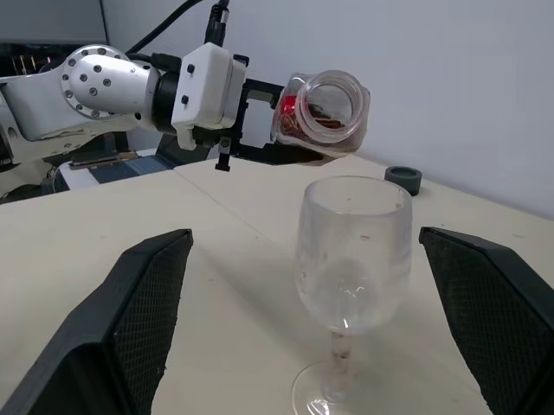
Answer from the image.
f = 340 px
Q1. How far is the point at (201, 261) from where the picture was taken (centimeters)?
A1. 41 cm

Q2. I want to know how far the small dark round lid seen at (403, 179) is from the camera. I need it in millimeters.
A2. 544 mm

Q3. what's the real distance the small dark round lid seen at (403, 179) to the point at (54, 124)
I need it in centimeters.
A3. 48 cm

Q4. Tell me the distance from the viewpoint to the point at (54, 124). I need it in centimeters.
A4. 25 cm

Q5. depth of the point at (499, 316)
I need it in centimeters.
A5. 7 cm

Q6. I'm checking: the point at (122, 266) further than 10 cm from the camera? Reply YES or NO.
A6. NO

